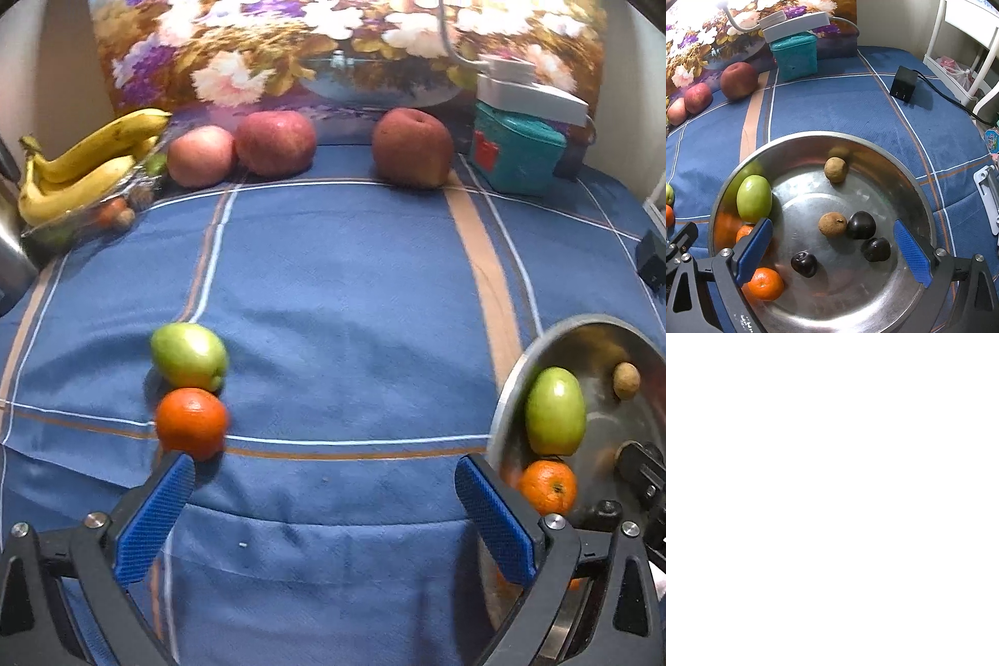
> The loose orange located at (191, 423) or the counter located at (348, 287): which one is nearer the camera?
The loose orange
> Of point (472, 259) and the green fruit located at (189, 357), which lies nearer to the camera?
The green fruit located at (189, 357)
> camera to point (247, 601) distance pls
11.4 cm
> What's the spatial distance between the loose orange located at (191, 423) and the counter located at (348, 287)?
12.5 cm
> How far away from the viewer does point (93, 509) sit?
13.4 cm
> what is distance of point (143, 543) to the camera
6.0 cm
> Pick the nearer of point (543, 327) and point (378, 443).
Point (378, 443)
